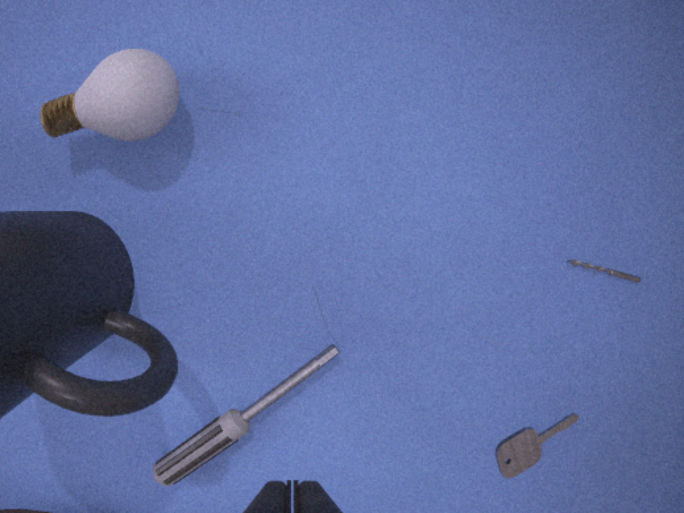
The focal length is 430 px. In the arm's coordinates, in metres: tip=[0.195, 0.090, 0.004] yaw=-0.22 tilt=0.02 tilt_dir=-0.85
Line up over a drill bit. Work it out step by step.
Drill bit: pixel (606, 271)
Where the gripper would land: (289, 404)
Gap right in the picture ≈ 0.167 m
Gap up in the picture ≈ 0.064 m
Picture right, in the arm's axes = (cos(yaw), sin(yaw)) = (cos(-0.22), sin(-0.22)) = (0.976, -0.218)
Picture up, in the arm's axes = (-sin(yaw), cos(yaw)) = (0.218, 0.976)
Move = gap right * picture right + gap up * picture up = 0.167 * (0.976, -0.218) + 0.064 * (0.218, 0.976) = (0.177, 0.026) m
New position = tip + move = (0.195, 0.090) + (0.177, 0.026) = (0.372, 0.116) m
Distance to move = sqrt(0.177^2 + 0.026^2) = 0.179 m
Lined up before the move (within 0.02 m)? 0.179 >= 0.02, so no
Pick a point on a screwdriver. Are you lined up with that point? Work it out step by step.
Screwdriver: pixel (228, 427)
Where the gripper would land: (289, 404)
Gap right in the picture ≈ -0.029 m
Gap up in the picture ≈ -0.005 m
Picture right, in the arm's axes = (cos(yaw), sin(yaw)) = (cos(-0.22), sin(-0.22)) = (0.976, -0.218)
Picture up, in the arm's axes = (-sin(yaw), cos(yaw)) = (0.218, 0.976)
Move = gap right * picture right + gap up * picture up = -0.029 * (0.976, -0.218) + (-0.005) * (0.218, 0.976) = (-0.029, 0.001) m
New position = tip + move = (0.195, 0.090) + (-0.029, 0.001) = (0.166, 0.091) m
Distance to move = sqrt((-0.029)^2 + 0.001^2) = 0.029 m
Lined up (within 0.02 m)? 0.029 >= 0.02, so no
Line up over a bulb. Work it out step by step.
Bulb: pixel (119, 99)
Where the gripper would land: (289, 404)
Gap right in the picture ≈ -0.061 m
Gap up in the picture ≈ 0.132 m
Picture right, in the arm's axes = (cos(yaw), sin(yaw)) = (cos(-0.22), sin(-0.22)) = (0.976, -0.218)
Picture up, in the arm's axes = (-sin(yaw), cos(yaw)) = (0.218, 0.976)
Move = gap right * picture right + gap up * picture up = -0.061 * (0.976, -0.218) + 0.132 * (0.218, 0.976) = (-0.031, 0.142) m
New position = tip + move = (0.195, 0.090) + (-0.031, 0.142) = (0.164, 0.232) m
Distance to move = sqrt((-0.031)^2 + 0.142^2) = 0.145 m
Lined up before the move (within 0.02 m)? 0.145 >= 0.02, so no
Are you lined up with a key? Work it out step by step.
Key: pixel (526, 447)
Where the gripper would land: (289, 404)
Gap right in the picture ≈ 0.128 m
Gap up in the picture ≈ -0.033 m
Picture right, in the arm's axes = (cos(yaw), sin(yaw)) = (cos(-0.22), sin(-0.22)) = (0.976, -0.218)
Picture up, in the arm's axes = (-sin(yaw), cos(yaw)) = (0.218, 0.976)
Move = gap right * picture right + gap up * picture up = 0.128 * (0.976, -0.218) + (-0.033) * (0.218, 0.976) = (0.118, -0.060) m
New position = tip + move = (0.195, 0.090) + (0.118, -0.060) = (0.313, 0.030) m
Distance to move = sqrt(0.118^2 + (-0.060)^2) = 0.132 m
Lined up (within 0.02 m)? 0.132 >= 0.02, so no
